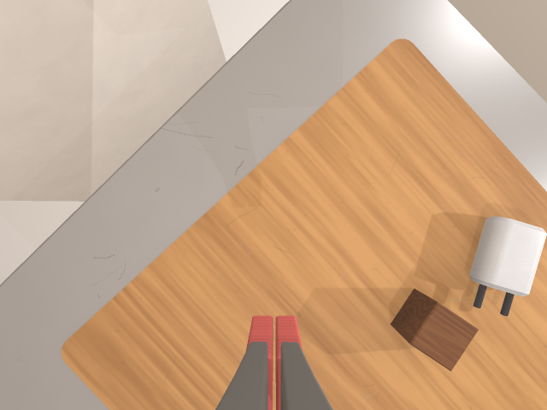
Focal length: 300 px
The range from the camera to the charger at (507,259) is 7.4 inches.
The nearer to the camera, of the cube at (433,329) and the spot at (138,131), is the cube at (433,329).
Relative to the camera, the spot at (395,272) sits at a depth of 8.1 inches.
